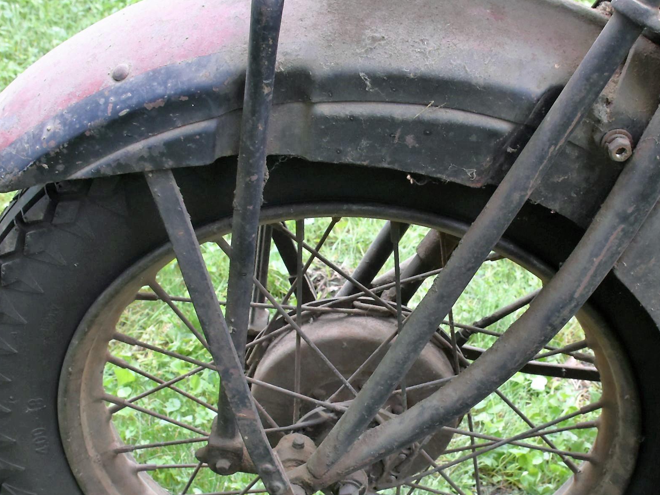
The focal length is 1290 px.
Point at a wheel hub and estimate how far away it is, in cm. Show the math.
Pixel: (335, 391)
Endpoints: (264, 353), (449, 434)
Apparent size = √((449 - 264)² + (434 - 353)²) = 202 px
True size ≈ 19.0 cm
Depth = focal length × true size / apparent size = 1290 × 19.0 / 202 = 121.3 cm
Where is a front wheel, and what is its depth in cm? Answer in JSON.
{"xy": [314, 339], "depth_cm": 119.8}
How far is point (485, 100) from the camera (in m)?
0.939
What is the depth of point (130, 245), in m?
1.009
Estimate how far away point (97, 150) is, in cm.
94.5
